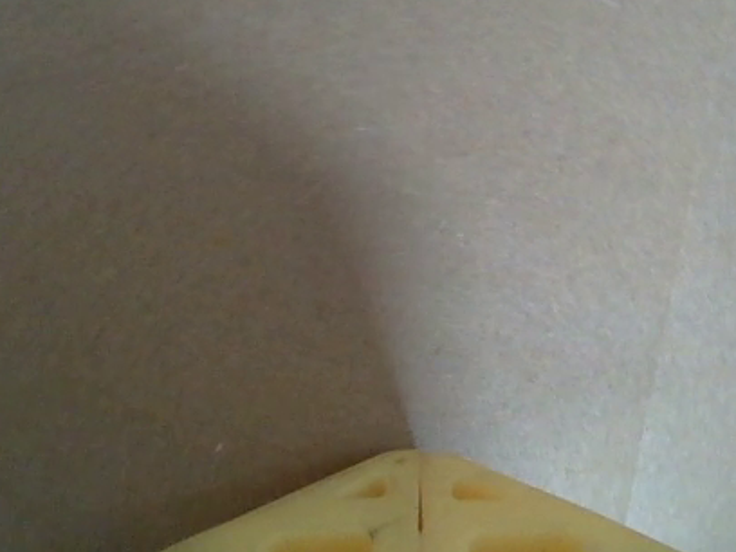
The camera is separated from point x=6, y=65 by 70 mm.
Seen from the camera, point x=8, y=257 lies at a depth of 73 mm.
The vector from point x=6, y=65 to point x=305, y=417 has a length of 52 mm.
